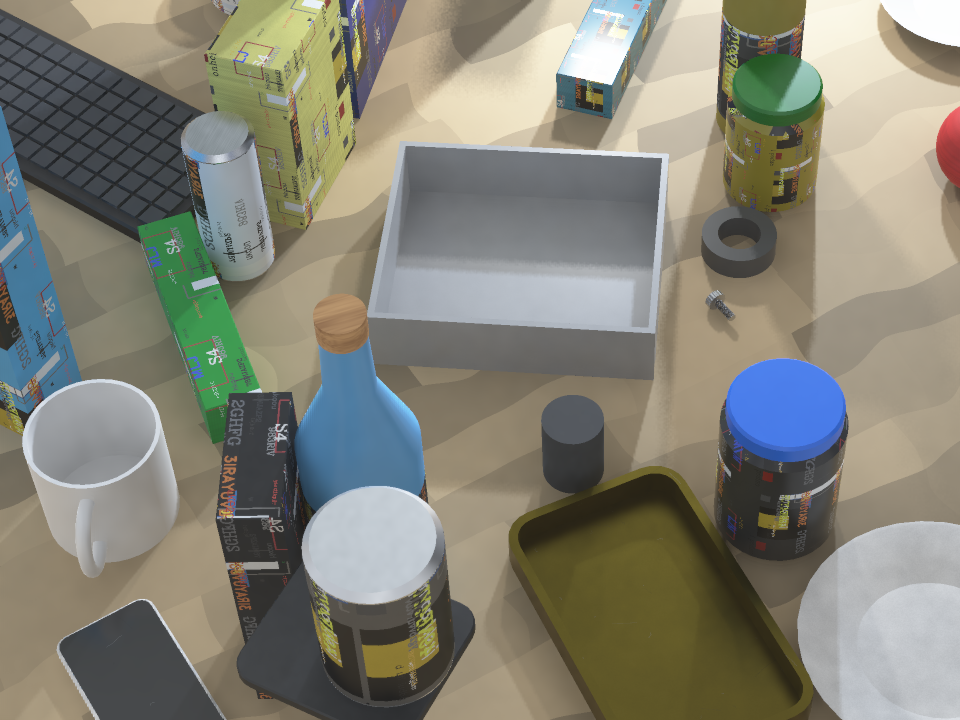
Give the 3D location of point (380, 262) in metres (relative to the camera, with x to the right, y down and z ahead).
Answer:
(-0.072, -0.071, 1.550)

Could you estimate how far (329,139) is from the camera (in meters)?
1.643

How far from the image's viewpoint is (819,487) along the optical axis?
1.371m

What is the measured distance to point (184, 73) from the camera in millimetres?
1764

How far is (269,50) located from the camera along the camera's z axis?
1.532 metres

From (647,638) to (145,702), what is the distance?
0.327 metres

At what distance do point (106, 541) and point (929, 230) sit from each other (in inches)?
25.81

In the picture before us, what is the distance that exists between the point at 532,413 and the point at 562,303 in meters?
0.103

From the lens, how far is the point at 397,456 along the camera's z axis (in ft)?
4.116

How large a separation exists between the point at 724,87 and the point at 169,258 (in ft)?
1.469

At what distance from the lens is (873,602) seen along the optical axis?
4.604 ft

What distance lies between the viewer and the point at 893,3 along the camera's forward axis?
175.8 centimetres

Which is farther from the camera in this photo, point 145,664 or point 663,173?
point 663,173

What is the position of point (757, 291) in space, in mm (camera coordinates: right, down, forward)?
(206, -51, 1586)

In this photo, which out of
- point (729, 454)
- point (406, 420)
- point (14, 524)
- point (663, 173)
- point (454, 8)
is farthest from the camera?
point (454, 8)

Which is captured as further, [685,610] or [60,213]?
[60,213]

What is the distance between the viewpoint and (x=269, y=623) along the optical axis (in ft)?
3.942
